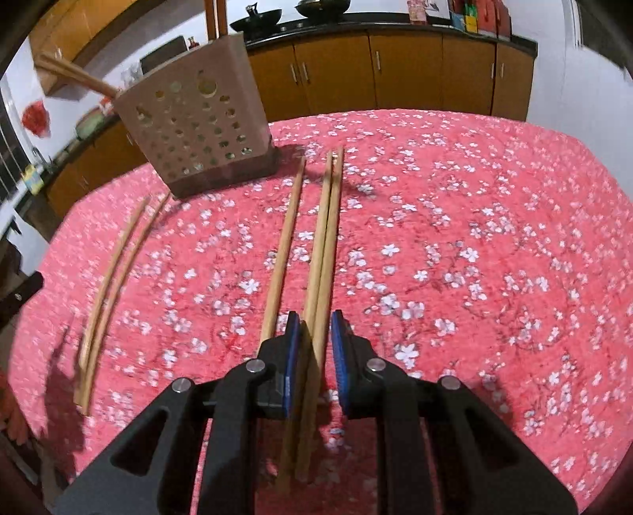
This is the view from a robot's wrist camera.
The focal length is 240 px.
[request] between the point at 228,137 and the point at 250,385 which is further from camera
[reply] the point at 228,137
[request] Could you estimate how far the point at 234,234 is from the camera? In m, please.
[reply] approx. 0.189 m
[request] I'm trying to tell which is farther from the camera, the point at 379,65 or the point at 381,273.
[reply] the point at 379,65
[request] I'd like the distance from the camera to the point at 164,73. In m, please.
[reply] approx. 0.127 m
[request] Estimate how far from the lens the point at 455,319 is. In m, please.
[reply] approx. 0.118 m
[request] what is distance between the point at 250,385 and the point at 228,137
In m, please.
[reply] approx. 0.207 m
